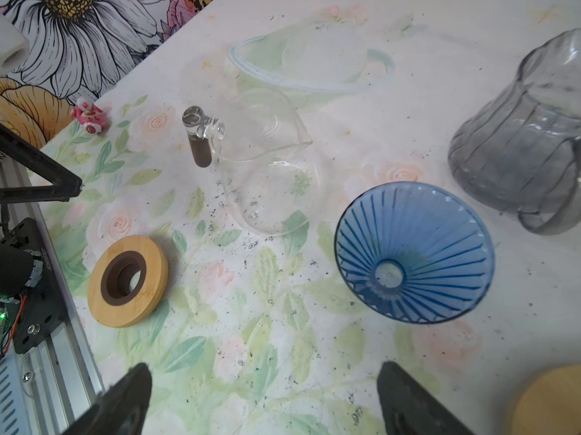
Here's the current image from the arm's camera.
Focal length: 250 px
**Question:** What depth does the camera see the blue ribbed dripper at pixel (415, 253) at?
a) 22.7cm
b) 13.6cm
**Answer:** a

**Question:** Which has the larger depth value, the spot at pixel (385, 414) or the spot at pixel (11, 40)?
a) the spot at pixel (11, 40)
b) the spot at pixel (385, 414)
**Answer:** a

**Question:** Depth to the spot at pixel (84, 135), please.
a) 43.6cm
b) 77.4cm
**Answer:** a

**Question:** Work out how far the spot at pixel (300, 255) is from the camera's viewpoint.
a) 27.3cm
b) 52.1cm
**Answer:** a

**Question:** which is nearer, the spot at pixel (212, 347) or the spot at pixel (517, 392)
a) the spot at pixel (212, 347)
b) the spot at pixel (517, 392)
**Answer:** b

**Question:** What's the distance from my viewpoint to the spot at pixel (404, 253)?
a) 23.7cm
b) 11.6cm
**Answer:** a

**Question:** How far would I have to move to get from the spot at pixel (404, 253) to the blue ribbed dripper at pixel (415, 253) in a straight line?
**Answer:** 1.2cm

